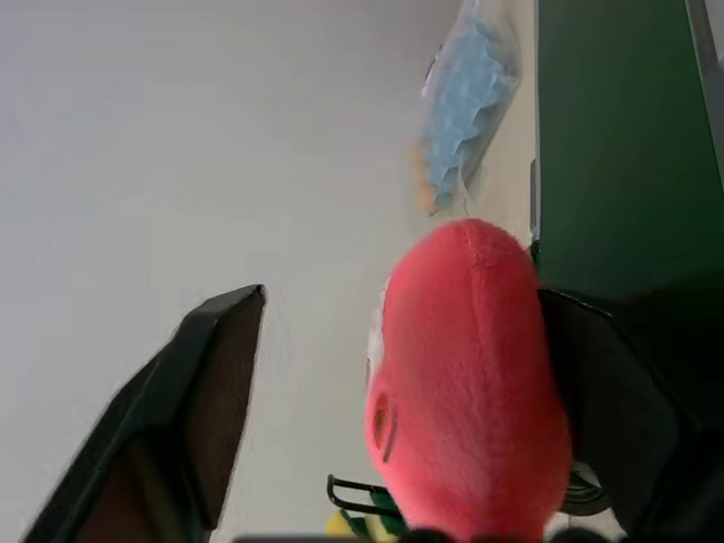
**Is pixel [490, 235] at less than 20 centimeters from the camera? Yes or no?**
yes

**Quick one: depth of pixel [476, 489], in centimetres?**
7.8 centimeters

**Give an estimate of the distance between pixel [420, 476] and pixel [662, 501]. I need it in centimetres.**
4.0 centimeters

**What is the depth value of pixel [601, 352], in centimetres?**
7.3 centimeters

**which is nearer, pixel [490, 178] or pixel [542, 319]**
pixel [542, 319]

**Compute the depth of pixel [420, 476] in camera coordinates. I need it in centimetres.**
8.6 centimeters

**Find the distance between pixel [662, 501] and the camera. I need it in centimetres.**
6.4 centimeters

